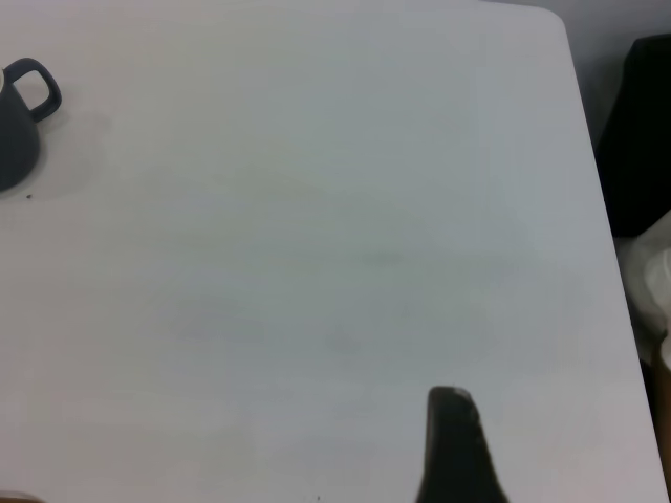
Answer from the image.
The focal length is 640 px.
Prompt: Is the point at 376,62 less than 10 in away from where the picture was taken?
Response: No.

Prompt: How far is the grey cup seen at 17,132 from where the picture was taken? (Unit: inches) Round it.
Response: 21

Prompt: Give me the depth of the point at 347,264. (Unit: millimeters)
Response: 535

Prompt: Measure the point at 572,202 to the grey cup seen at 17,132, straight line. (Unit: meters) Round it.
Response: 0.48

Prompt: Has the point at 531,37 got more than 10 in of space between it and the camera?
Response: Yes.

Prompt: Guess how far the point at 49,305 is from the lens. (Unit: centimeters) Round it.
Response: 50

